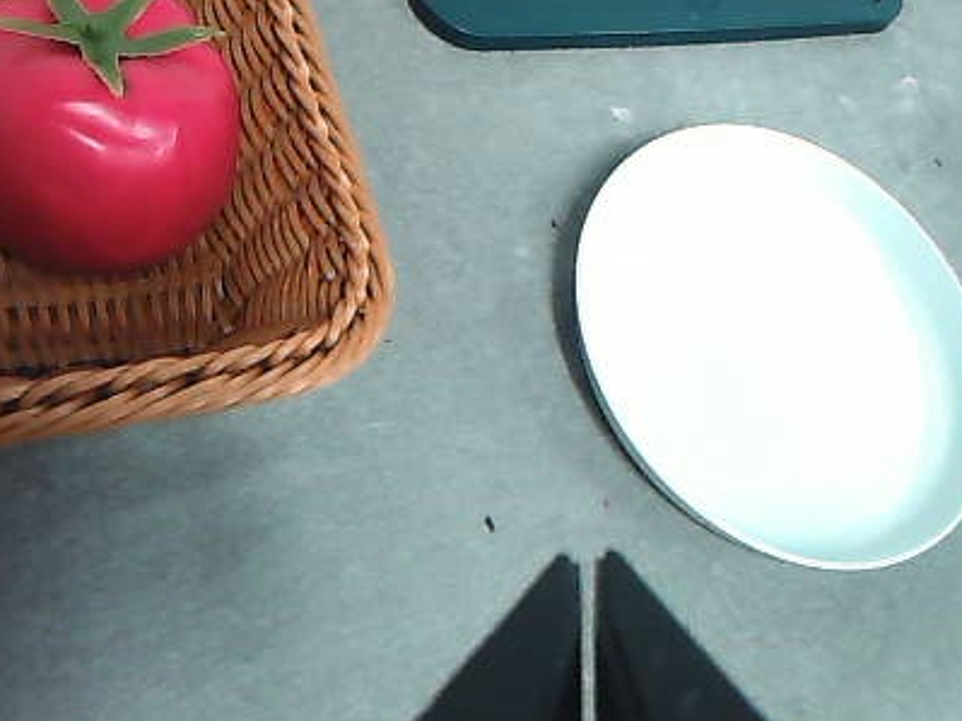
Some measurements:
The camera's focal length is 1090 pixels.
Q1. In the frame, is the tomato seen at <85, 129> left or right of the gripper jaws?
A1. Left

Q2. would the gripper's fingertips end up beyond the tomato seen at <85, 129> after going 7.9 cm forward?
A2. Nope

